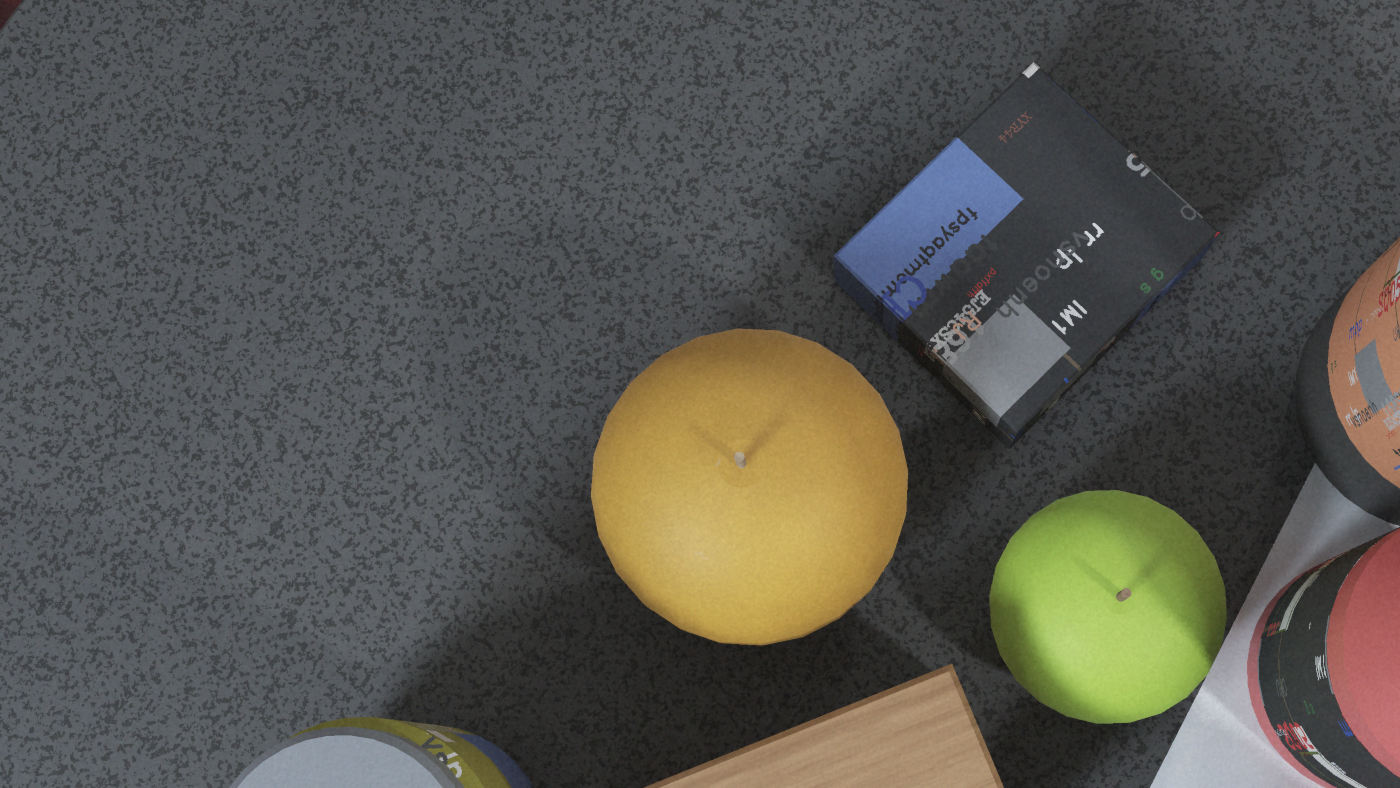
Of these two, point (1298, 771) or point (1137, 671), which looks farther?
point (1298, 771)

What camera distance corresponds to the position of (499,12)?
600mm

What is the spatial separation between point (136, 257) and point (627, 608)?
18.3 cm

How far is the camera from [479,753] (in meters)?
0.51

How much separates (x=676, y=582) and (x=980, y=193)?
142mm

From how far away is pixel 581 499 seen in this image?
56.9cm

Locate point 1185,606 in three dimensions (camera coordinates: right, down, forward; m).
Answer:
(0.123, 0.054, 0.498)

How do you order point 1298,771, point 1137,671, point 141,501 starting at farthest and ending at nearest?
point 141,501
point 1298,771
point 1137,671

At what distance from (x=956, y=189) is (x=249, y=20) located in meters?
0.23

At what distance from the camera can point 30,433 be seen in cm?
58.6

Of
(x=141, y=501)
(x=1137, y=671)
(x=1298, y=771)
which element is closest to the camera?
(x=1137, y=671)

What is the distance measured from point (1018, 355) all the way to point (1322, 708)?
0.13 m

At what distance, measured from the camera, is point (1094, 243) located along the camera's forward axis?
54.2 cm

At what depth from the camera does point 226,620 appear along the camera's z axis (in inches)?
22.45

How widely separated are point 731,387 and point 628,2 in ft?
0.52

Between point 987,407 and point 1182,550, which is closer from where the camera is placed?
point 1182,550

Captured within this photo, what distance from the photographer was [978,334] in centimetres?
54.0

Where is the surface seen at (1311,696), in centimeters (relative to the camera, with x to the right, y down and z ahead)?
(14.7, 7.3, 47.3)

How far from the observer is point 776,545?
1.604 ft

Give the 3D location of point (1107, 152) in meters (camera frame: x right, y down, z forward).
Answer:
(0.113, -0.067, 0.547)

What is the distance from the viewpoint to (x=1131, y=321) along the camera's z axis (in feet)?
1.78

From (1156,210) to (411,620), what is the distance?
0.786 ft
